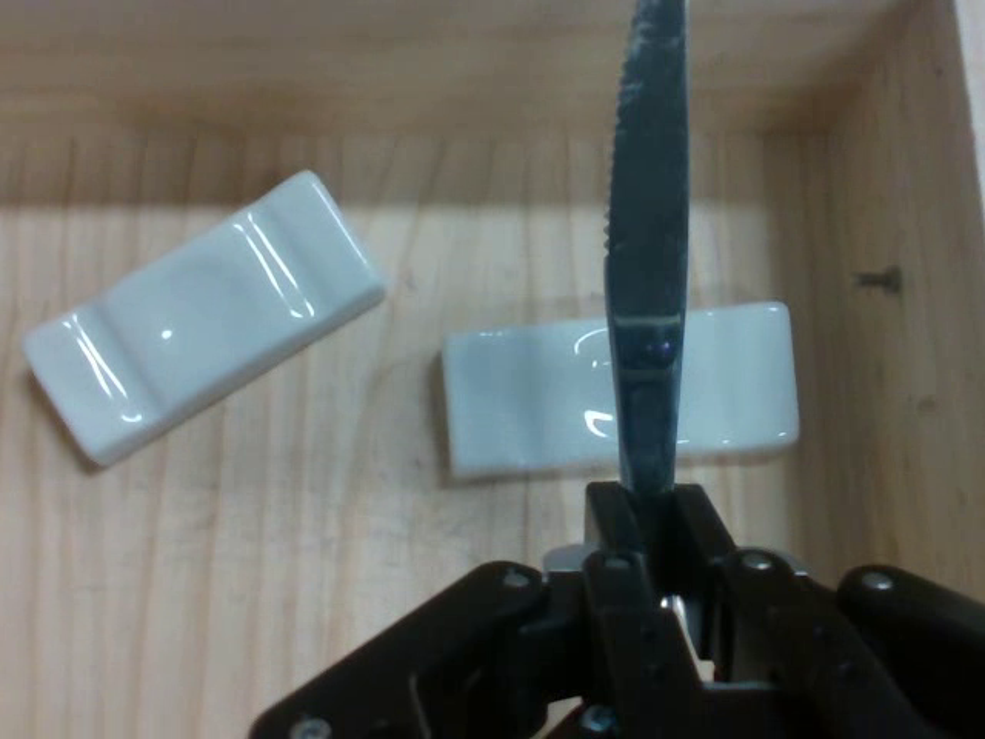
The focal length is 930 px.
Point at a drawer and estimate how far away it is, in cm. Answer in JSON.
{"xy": [230, 585], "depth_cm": 29.3}
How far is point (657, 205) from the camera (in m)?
0.161
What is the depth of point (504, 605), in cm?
12.7
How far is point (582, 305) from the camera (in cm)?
31.6
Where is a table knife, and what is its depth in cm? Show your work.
Position in the image: (647, 231)
Opposite edges: (607, 247), (689, 250)
Apparent size = √((689 - 607)² + (250 - 247)²) = 82 px
True size ≈ 1.4 cm
Depth = focal length · true size / apparent size = 930 · 1.4 / 82 = 15.9 cm
